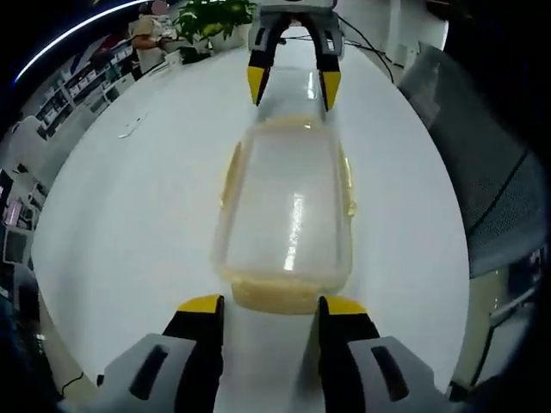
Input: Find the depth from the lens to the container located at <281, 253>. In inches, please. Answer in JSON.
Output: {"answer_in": 5.5}
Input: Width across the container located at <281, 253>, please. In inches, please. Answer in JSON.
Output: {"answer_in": 4.6}
